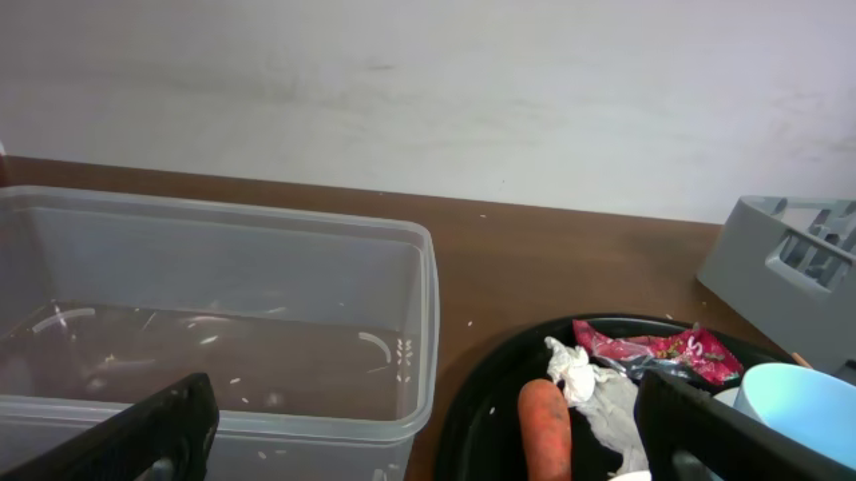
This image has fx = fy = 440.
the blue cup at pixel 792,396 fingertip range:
25 cm
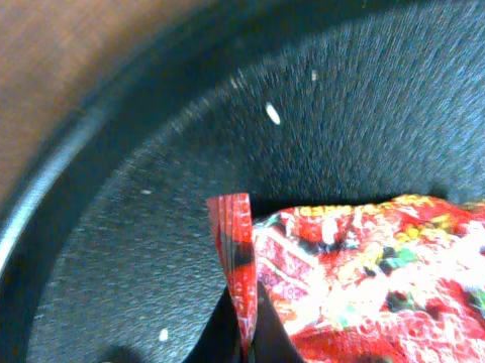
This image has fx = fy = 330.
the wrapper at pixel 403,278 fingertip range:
7 cm
